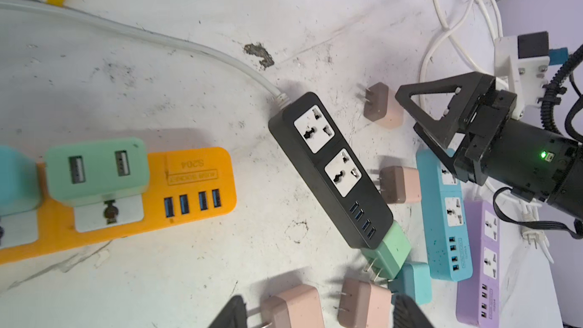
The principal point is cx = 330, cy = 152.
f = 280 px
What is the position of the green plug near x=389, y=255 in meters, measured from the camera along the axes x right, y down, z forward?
(0.067, 0.103, 0.300)

